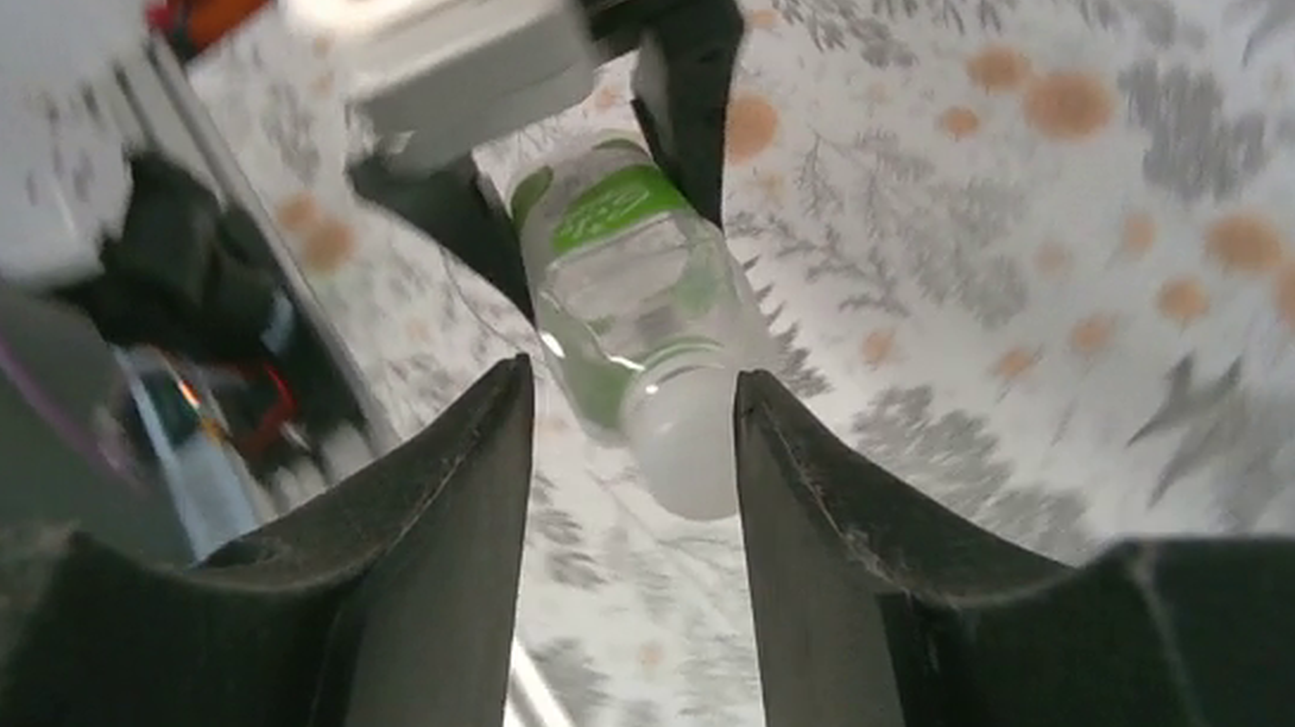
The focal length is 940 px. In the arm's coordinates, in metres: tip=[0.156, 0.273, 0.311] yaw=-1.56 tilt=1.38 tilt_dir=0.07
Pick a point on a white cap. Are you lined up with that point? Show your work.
White cap: pixel (678, 407)
Where the gripper would land if lowered vertically: (717, 480)
Error right in the image ~ -0.006 m
Error up in the image ~ 0.014 m
Image right, in the arm's axes = (cos(yaw), sin(yaw)) = (cos(-1.56), sin(-1.56)) = (0.011, -1.000)
Image up, in the arm's axes = (-sin(yaw), cos(yaw)) = (1.000, 0.011)
Move = error right * image right + error up * image up = -0.006 * (0.011, -1.000) + 0.014 * (1.000, 0.011) = (0.014, 0.006) m
Goal = tip + move = (0.156, 0.273) + (0.014, 0.006) = (0.170, 0.279) m
Length of the move = sqrt(0.014**2 + 0.006**2) = 0.015 m
Lined up (within 0.02 m)? 0.015 < 0.02, so yes
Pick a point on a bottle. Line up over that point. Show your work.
Bottle: pixel (652, 326)
Where the gripper would land if lowered vertically: (717, 480)
Error right in the image ~ -0.016 m
Error up in the image ~ 0.040 m
Image right, in the arm's axes = (cos(yaw), sin(yaw)) = (cos(-1.56), sin(-1.56)) = (0.011, -1.000)
Image up, in the arm's axes = (-sin(yaw), cos(yaw)) = (1.000, 0.011)
Move = error right * image right + error up * image up = -0.016 * (0.011, -1.000) + 0.040 * (1.000, 0.011) = (0.040, 0.016) m
Goal = tip + move = (0.156, 0.273) + (0.040, 0.016) = (0.196, 0.289) m
Length of the move = sqrt(0.040**2 + 0.016**2) = 0.043 m
Lined up before the move (within 0.02 m)? 0.043 >= 0.02, so no
